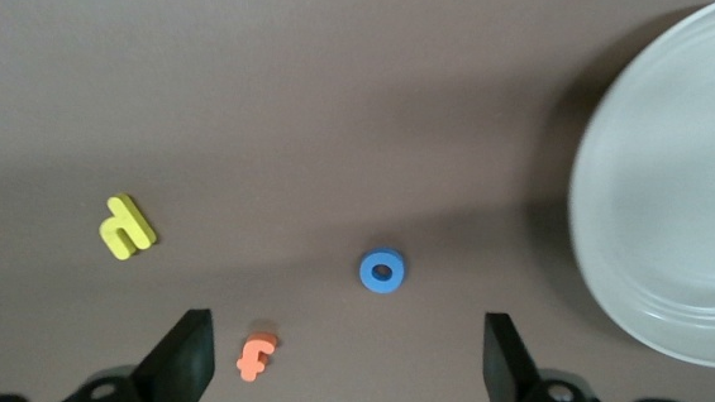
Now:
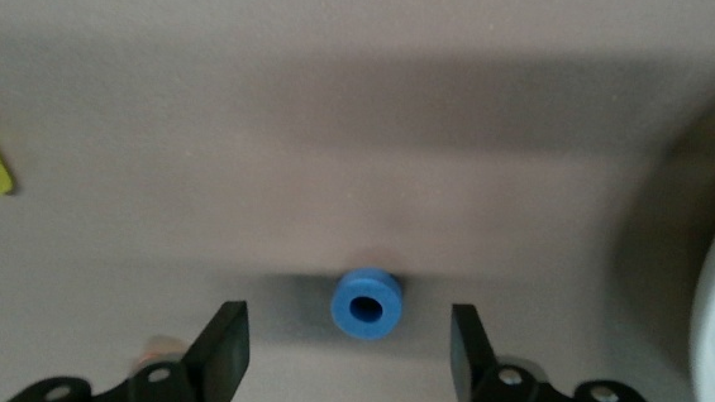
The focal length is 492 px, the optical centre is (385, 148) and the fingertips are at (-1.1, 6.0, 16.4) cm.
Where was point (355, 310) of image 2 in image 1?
[375, 273]
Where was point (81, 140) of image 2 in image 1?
[193, 202]
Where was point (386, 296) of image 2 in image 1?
[392, 261]
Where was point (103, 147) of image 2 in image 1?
[206, 203]
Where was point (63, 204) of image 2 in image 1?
[187, 243]
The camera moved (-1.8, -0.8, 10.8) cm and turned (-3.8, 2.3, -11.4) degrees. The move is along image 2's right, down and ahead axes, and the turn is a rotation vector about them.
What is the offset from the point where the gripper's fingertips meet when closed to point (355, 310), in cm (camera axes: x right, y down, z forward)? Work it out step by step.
Match in image 1: (375, 273)
Lens distortion: small
Corrected for the turn = (375, 273) rotated by (3.8, -2.3, 11.4) degrees = (335, 233)
Parallax in y = 233 − 310 = -77 px
Pixels from centre = 233 − 148 = 85 px
Depth = (focal length × move down − pixels from centre × move ahead) / parallax = (492 × (-0.8) − 85 × 10.8) / (-77) = (-393.6 − 918) / (-77) = -1311.6 / (-77) = 17.0 cm
Right of the camera = (x − centre x) × depth / focal length = (355 − 385) × 17.0 / 492 = -1.0 cm
Down from the camera = (y − centre y) × depth / focal length = (310 − 148) × 17.0 / 492 = 5.6 cm
From the fingertips = (right, down, depth) − fingertips = (-1.0, 5.6, 17.0) − (-1.1, 6.0, 16.4) = (0.1, -0.4, 0.6) cm
Between the fingers? maybe
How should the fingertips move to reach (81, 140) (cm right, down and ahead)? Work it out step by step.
Match in image 1: (193, 202)
Lens distortion: small
Corrected for the turn = (193, 202) rotated by (3.8, -2.3, 11.4) degrees = (167, 129)
Parallax in x = 167 − 81 = 86 px
Pixels from centre = 167 − 385 = -218 px
Depth = (focal length × move right − pixels from centre × move ahead) / parallax = (492 × (-1.8) − (-218) × 10.8) / 86 = (-885.6 − (-2354.4)) / 86 = 1468.8 / 86 = 17.1 cm
Right of the camera = (x − centre x) × depth / focal length = (81 − 385) × 17.1 / 492 = -10.6 cm
Down from the camera = (y − centre y) × depth / focal length = (140 − 148) × 17.1 / 492 = -0.3 cm
From the fingertips = (right, down, depth) − fingertips = (-10.6, -0.3, 17.1) − (-1.1, 6.0, 16.4) = (-9.5, -6.3, 0.7) cm
Between the fingers? no
